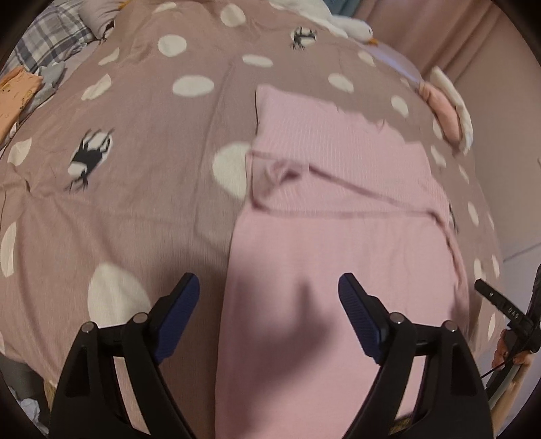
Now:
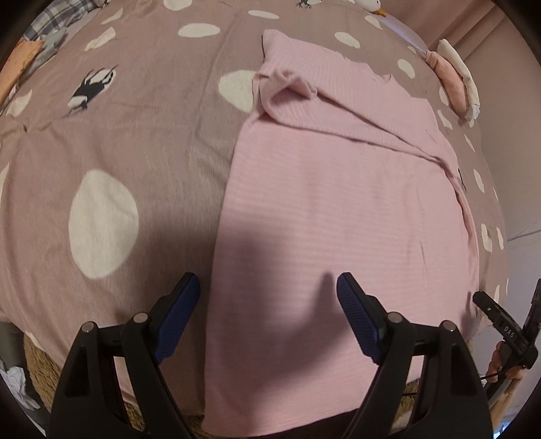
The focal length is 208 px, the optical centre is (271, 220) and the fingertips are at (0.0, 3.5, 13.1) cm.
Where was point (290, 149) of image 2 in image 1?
[282, 239]
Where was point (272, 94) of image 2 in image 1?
[263, 190]
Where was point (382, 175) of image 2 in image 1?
[370, 248]
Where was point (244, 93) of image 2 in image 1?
[238, 174]
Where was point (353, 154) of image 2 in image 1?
[342, 233]
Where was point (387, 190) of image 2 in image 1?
[373, 262]
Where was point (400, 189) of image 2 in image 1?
[387, 258]
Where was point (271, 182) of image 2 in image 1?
[264, 276]
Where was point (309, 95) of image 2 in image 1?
[300, 174]
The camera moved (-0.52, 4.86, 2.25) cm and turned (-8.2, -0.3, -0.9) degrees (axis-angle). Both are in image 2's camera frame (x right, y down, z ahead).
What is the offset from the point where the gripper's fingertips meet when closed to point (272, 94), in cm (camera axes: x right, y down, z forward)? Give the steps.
In image 1: (263, 190)
Lens distortion: too large to triangulate
Estimated depth ≈ 14.3 cm
Right of the camera ≈ 0.1 cm
Down from the camera ≈ -10.0 cm
Offset = (right, down, depth) − fingertips = (0.1, -10.0, 14.3) − (0.0, 3.5, 13.1) = (0.1, -13.5, 1.2) cm
Between the fingers? no
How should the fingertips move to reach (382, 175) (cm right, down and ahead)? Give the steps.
In image 1: (370, 248)
Lens distortion: too large to triangulate
Estimated depth ≈ 18.6 cm
Right of the camera ≈ 11.3 cm
Down from the camera ≈ -4.6 cm
Offset = (right, down, depth) − fingertips = (11.3, -4.6, 18.6) − (0.0, 3.5, 13.1) = (11.3, -8.1, 5.5) cm
Between the fingers? no
